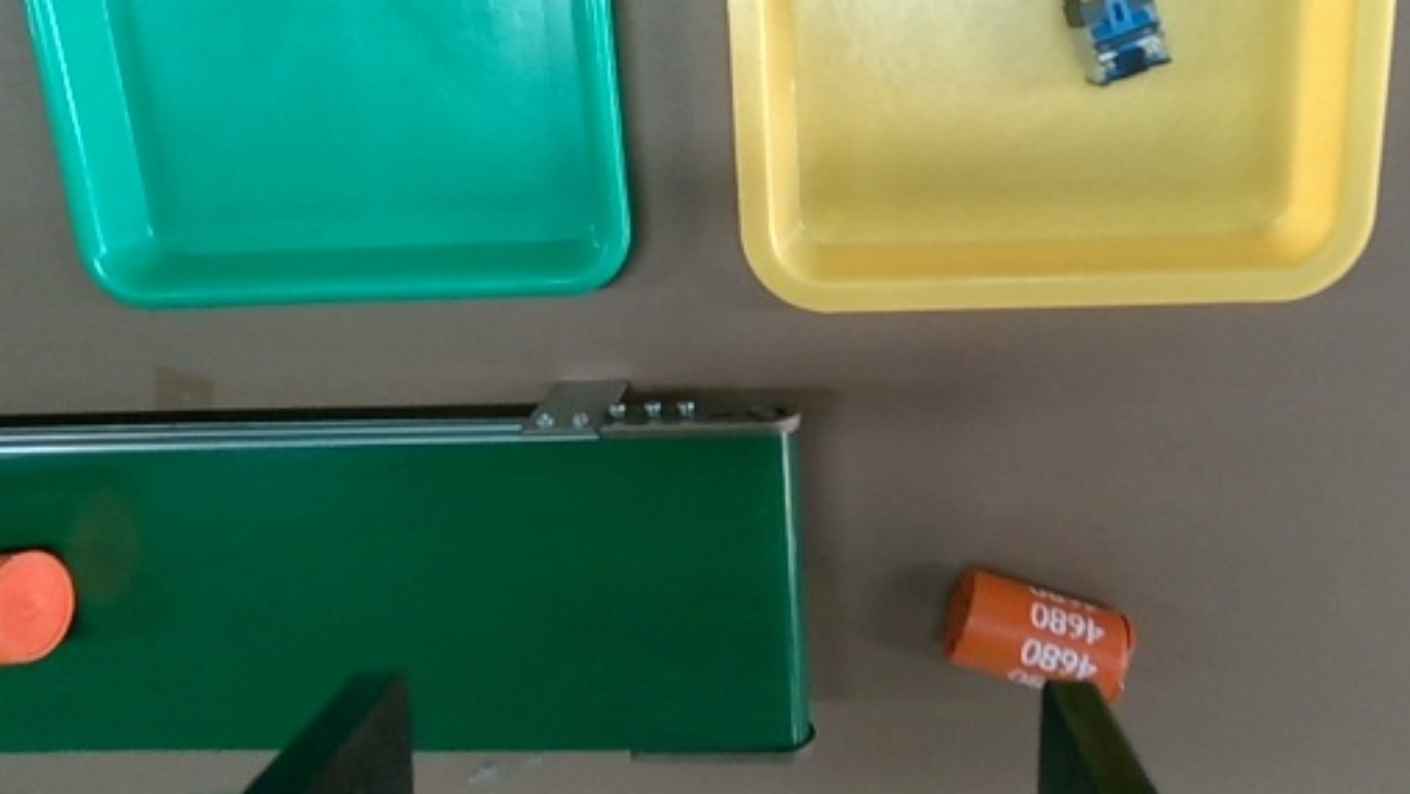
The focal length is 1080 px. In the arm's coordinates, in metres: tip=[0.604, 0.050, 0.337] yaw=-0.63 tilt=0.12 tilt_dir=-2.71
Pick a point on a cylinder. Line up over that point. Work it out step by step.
Cylinder: pixel (1039, 634)
Where the gripper would land: (817, 293)
Error right in the image ≈ 0.101 m
Error up in the image ≈ -0.157 m
Image right, in the arm's axes = (cos(yaw), sin(yaw)) = (cos(-0.63), sin(-0.63)) = (0.808, -0.589)
Image up, in the arm's axes = (-sin(yaw), cos(yaw)) = (0.589, 0.808)
Move = error right · image right + error up · image up = 0.101 · (0.808, -0.589) + (-0.157) · (0.589, 0.808) = (-0.011, -0.186) m
New position = tip + move = (0.604, 0.050) + (-0.011, -0.186) = (0.593, -0.136) m
Length of the move = √((-0.011)² + (-0.186)²) = 0.186 m
Lined up to begin with (within 0.02 m)? 0.186 ≥ 0.02, so no
